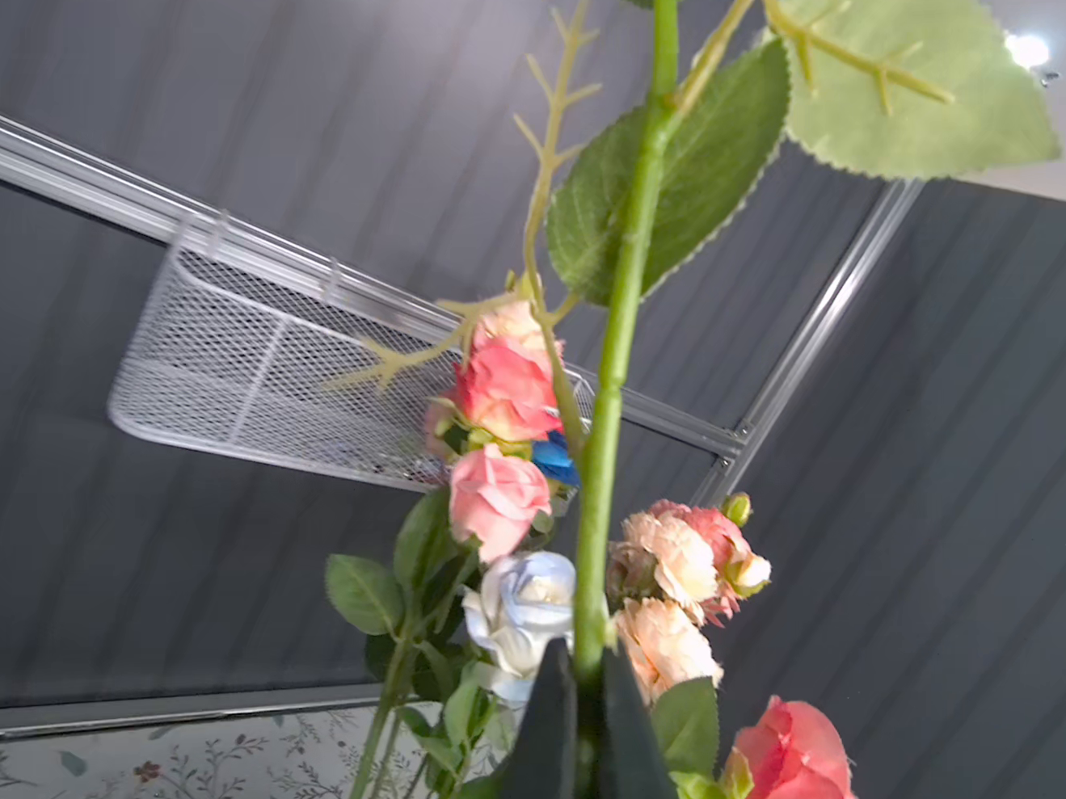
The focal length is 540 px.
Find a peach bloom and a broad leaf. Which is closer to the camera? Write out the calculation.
Peach bloom: pixel (496, 483), depth ≈ 28.5 cm
Broad leaf: pixel (912, 15), depth ≈ 10.1 cm
Depths: 10.1 < 28.5
Answer: broad leaf
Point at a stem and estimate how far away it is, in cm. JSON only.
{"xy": [663, 69], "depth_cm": 9.9}
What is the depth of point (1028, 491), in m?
0.620
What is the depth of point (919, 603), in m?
0.666
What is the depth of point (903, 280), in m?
0.786
